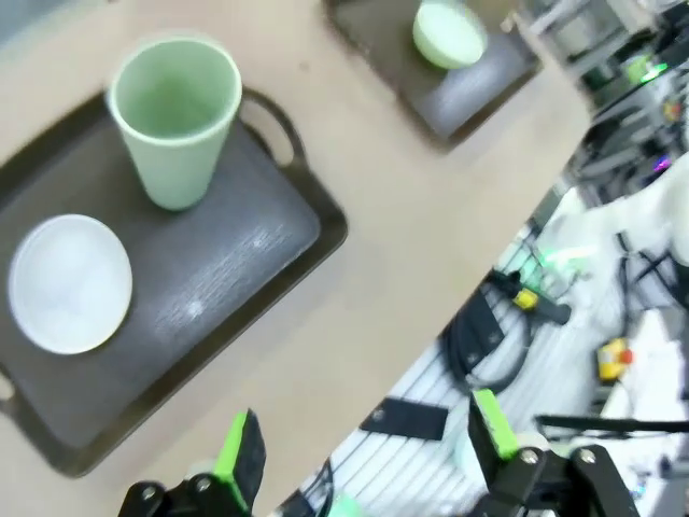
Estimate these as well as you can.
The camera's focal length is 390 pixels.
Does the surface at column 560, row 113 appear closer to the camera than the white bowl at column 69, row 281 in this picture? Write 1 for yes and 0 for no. 0
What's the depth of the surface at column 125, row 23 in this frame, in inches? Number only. 13.7
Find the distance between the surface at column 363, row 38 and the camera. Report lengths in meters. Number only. 0.506
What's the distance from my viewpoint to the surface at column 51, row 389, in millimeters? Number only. 273
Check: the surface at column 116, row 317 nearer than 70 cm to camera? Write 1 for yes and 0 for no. 1
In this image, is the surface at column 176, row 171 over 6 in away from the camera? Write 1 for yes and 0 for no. 1
